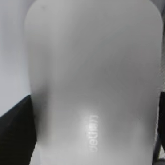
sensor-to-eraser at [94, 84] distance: 101 millimetres
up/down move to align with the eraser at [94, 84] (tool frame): 22 millimetres up
